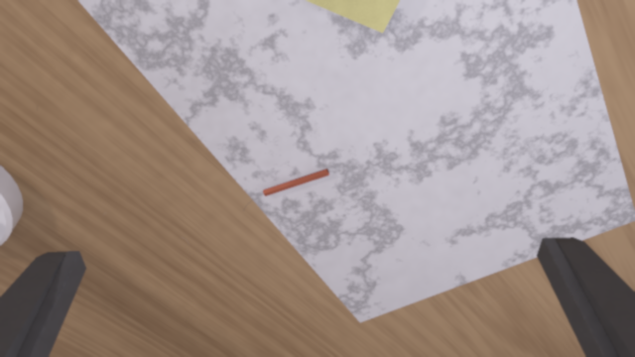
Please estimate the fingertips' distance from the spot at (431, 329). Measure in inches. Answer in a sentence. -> The straight-line distance between the gripper tips and the spot at (431, 329) is 16.1 inches.
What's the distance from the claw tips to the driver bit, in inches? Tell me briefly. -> Distance from the fingertips to the driver bit: 10.3 inches.
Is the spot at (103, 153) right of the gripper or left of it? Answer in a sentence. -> To grasp the spot at (103, 153), the jaws have to slide left.
